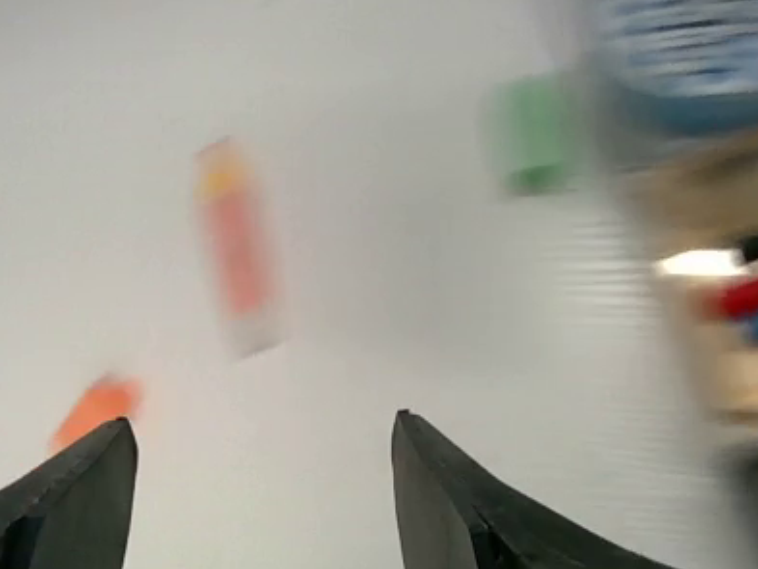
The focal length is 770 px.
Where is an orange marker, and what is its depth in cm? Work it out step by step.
Location: (228, 191)
Edges: (215, 250), (265, 241)
Apparent size = √((265 - 215)² + (250 - 241)²) = 51 px
Real size ≈ 2.4 cm
Distance from the camera = focal length · real size / apparent size = 770 · 2.4 / 51 = 36.2 cm
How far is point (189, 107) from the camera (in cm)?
38.4
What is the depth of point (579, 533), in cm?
8.9
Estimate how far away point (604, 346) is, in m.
0.283
